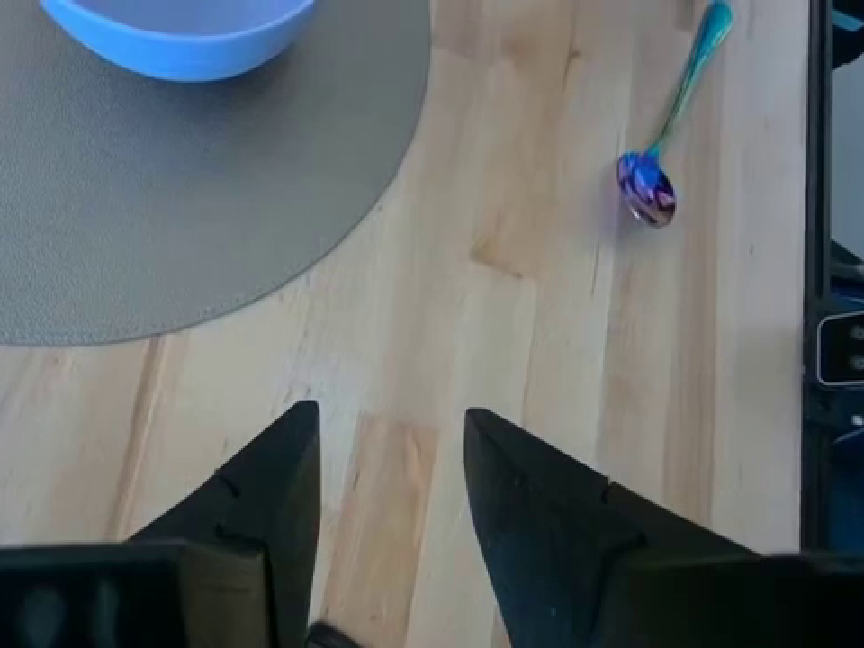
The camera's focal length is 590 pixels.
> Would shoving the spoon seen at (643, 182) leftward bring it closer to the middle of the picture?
yes
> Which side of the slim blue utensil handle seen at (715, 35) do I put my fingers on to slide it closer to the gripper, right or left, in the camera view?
right
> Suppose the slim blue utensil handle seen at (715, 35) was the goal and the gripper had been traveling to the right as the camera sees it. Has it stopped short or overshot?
stopped short
